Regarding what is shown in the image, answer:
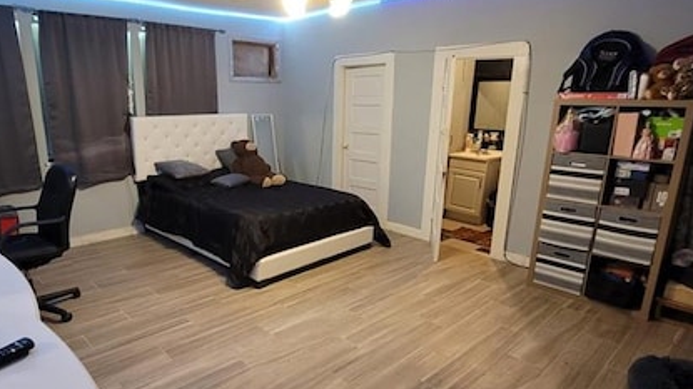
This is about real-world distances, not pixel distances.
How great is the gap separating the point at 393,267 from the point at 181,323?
6.18ft

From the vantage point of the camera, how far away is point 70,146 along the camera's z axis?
12.5ft

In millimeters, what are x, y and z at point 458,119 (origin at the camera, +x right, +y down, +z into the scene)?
(1261, -874, 5518)

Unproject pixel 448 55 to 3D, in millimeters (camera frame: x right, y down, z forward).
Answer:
(879, -1246, 4250)

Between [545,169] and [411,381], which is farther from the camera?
[545,169]

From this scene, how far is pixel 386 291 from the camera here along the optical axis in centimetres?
345

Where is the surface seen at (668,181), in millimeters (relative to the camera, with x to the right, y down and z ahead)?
(1976, -76, 3127)

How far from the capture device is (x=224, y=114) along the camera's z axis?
503 cm

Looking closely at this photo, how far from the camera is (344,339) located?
8.93 ft

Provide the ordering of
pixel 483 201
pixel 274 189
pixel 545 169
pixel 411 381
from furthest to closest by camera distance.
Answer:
pixel 483 201
pixel 274 189
pixel 545 169
pixel 411 381

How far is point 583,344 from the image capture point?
2871 mm

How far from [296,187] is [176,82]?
5.54ft

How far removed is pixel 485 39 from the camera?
4.03 meters

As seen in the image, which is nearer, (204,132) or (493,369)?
(493,369)

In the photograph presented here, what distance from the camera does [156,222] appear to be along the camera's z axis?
418 cm

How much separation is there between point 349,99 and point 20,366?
451 cm

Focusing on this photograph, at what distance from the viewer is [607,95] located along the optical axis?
10.6ft

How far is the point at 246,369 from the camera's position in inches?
92.1

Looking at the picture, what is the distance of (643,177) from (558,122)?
633 millimetres

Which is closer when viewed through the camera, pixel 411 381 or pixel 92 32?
pixel 411 381

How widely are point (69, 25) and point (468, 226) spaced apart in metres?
4.53

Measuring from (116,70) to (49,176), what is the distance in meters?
1.58

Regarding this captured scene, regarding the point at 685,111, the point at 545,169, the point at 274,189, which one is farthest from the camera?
the point at 274,189
